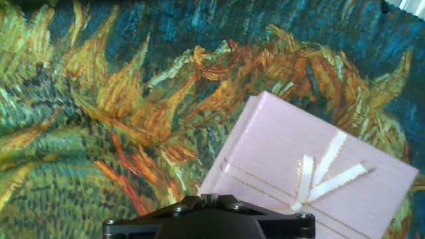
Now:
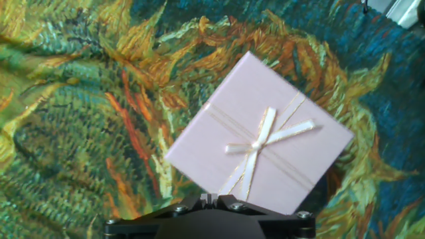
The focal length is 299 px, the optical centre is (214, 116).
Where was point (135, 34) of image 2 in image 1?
[118, 82]
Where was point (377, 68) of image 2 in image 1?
[399, 70]
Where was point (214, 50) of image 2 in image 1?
[218, 85]
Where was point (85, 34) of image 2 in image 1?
[53, 94]
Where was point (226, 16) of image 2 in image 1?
[224, 41]
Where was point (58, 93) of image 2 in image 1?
[34, 174]
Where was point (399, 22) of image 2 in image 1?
[417, 14]
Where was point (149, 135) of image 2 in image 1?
[158, 199]
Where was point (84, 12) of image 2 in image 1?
[46, 67]
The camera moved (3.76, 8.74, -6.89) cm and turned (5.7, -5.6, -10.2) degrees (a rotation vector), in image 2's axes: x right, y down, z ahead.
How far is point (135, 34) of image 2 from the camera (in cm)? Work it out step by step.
Match in image 1: (118, 82)
Lens distortion: small
With the camera's turn undone = (118, 82) rotated by (-5.7, 5.6, 10.2) degrees = (155, 99)
Parallax in y = 99 - 34 = 65 px
Pixels from centre = 99 - 116 = -17 px
Depth = (focal length × move down - pixels from centre × move ahead) / parallax = (299 × 8.74 - (-17) × (-6.89)) / 65 = (2613.26 - 117.13) / 65 = 2496.13 / 65 = 38.4 cm
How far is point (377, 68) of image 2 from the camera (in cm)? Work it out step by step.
Match in image 1: (399, 70)
Lens distortion: small
With the camera's turn undone = (399, 70) rotated by (-5.7, 5.6, 10.2) degrees = (444, 136)
Parallax in y = 136 - 68 = 68 px
Pixels from centre = 136 - 116 = 20 px
Depth = (focal length × move down - pixels from centre × move ahead) / parallax = (299 × 8.74 - 20 × (-6.89)) / 68 = (2613.26 - (-137.8)) / 68 = 2751.06 / 68 = 40.5 cm
